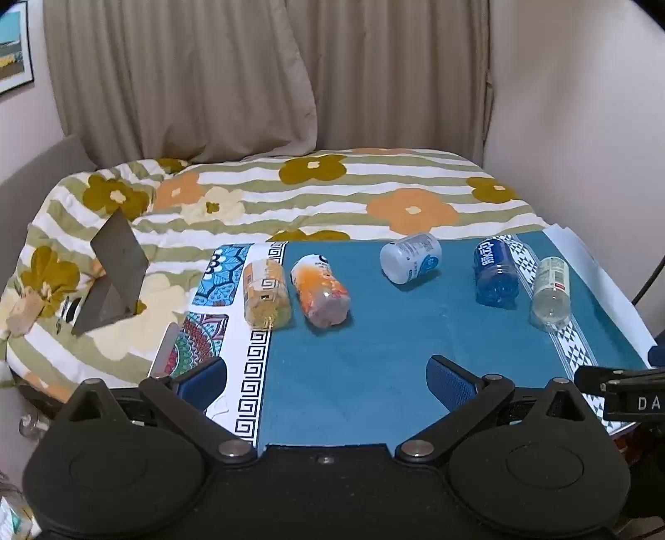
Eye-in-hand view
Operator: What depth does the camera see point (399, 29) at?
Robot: The depth of point (399, 29) is 104 cm.
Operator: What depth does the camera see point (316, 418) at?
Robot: The depth of point (316, 418) is 31 cm.
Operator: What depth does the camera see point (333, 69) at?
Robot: The depth of point (333, 69) is 120 cm.
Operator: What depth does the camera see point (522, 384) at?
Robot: The depth of point (522, 384) is 32 cm.
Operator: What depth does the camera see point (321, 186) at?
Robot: The depth of point (321, 186) is 108 cm.
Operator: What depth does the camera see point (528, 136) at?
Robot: The depth of point (528, 136) is 100 cm.
